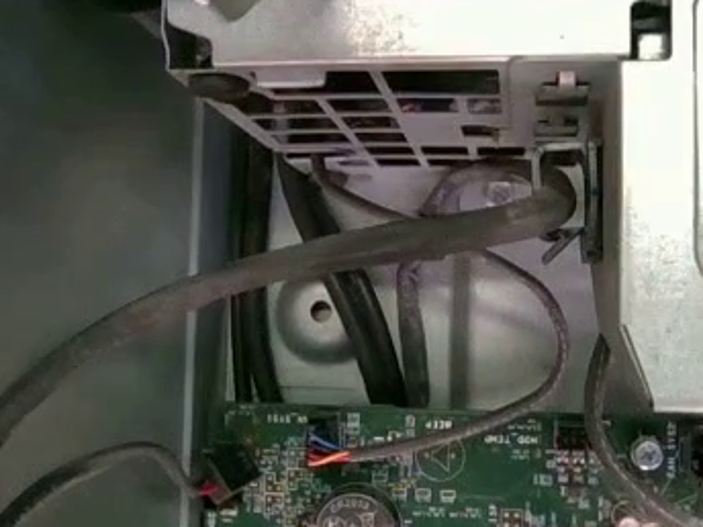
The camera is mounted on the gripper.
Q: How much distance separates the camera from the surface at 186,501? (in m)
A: ~0.204 meters.
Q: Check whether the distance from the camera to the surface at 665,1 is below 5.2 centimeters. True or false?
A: False.
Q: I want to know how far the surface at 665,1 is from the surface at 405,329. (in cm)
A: ~11.8 centimeters.
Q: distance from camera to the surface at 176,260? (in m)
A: ~0.202 meters.
